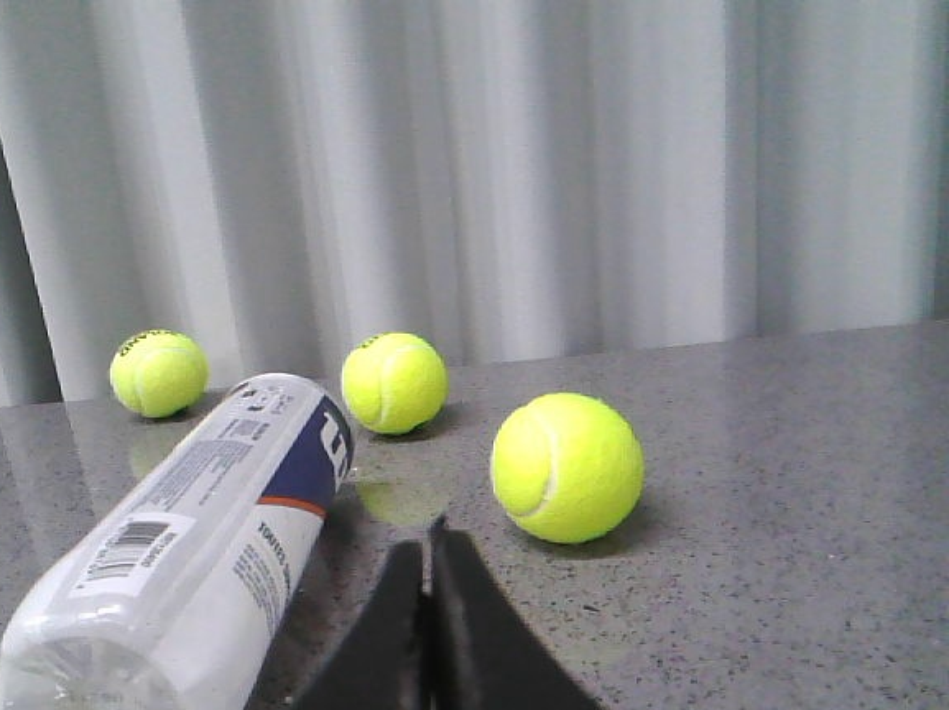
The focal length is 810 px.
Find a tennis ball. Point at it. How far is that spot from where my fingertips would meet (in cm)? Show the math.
Where the fingertips would meet: at (438, 597), depth: about 11.7 cm
Tennis ball: at (566, 469), depth: about 33.7 cm
Ahead = object depth - fingertip depth = 33.7 - 11.7 = 22.0 cm
Right of the fingertips: about 5.9 cm
Down from the fingertips: about 0.7 cm
Total distance = sqrt(ahead^2 + right^2 + down^2) = sqrt(22.0^2 + 5.9^2 + 0.7^2) = 22.8 cm
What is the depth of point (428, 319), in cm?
68.1
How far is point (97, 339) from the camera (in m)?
0.68
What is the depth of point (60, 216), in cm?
65.0
